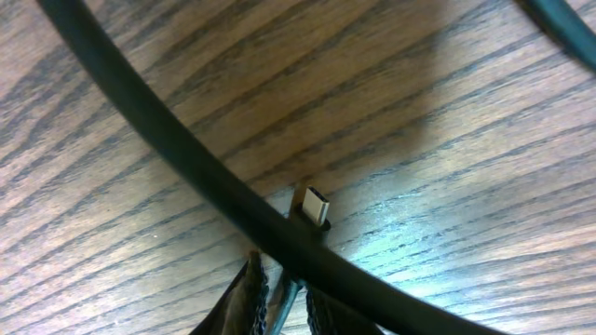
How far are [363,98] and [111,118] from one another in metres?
0.06

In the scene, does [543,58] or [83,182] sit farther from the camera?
[83,182]

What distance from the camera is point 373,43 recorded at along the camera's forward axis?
0.07 metres

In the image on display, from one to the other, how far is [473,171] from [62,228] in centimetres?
12.2

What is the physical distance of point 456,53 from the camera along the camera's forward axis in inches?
2.57

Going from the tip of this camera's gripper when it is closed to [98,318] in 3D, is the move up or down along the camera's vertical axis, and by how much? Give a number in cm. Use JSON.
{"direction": "down", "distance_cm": 2.3}

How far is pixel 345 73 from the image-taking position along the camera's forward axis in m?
0.07

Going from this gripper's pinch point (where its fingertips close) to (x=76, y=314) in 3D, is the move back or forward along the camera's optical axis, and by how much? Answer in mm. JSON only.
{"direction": "forward", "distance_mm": 17}

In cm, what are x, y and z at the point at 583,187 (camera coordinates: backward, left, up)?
(-7.7, -7.4, -0.5)

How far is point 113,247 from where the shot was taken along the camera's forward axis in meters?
0.10

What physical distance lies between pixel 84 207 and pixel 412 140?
0.312 ft

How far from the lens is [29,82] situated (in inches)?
2.92

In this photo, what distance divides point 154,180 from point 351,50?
0.06 metres

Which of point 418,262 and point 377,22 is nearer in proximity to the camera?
point 377,22

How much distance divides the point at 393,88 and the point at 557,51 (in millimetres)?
34

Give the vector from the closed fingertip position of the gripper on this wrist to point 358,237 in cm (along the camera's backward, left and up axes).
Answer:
(0.6, -1.9, 1.4)

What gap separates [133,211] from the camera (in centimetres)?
9.0

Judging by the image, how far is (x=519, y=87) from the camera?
0.07m

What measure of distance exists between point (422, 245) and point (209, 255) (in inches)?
2.56

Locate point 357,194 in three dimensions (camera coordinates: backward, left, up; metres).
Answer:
(-0.082, -0.017, -0.008)

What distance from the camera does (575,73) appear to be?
6.5cm

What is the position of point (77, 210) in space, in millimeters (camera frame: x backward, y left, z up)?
(-91, 66, -13)

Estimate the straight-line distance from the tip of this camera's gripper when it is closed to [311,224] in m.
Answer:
0.02

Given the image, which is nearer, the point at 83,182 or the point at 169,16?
the point at 169,16

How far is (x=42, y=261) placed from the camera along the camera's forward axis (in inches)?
3.98
